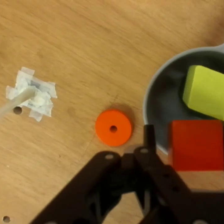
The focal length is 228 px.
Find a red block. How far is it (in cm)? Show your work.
Position in the image: (197, 146)
Opposite edges: (197, 120), (197, 170)
Span in pixels = 170 - 120 = 50 px
Physical span ~ 3.4 cm
Depth = focal length * physical span / span in pixels = 228 * 3.4 / 50 = 15.5 cm
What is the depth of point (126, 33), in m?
0.210
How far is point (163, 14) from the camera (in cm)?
20.5
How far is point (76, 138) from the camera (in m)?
0.237
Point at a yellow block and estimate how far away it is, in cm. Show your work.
Position in the image: (212, 93)
Opposite edges: (202, 114), (216, 71)
Span in pixels = sqrt((216 - 202)**2 + (114 - 71)**2) = 45 px
Physical span ~ 3.1 cm
Depth = focal length * physical span / span in pixels = 228 * 3.1 / 45 = 15.7 cm
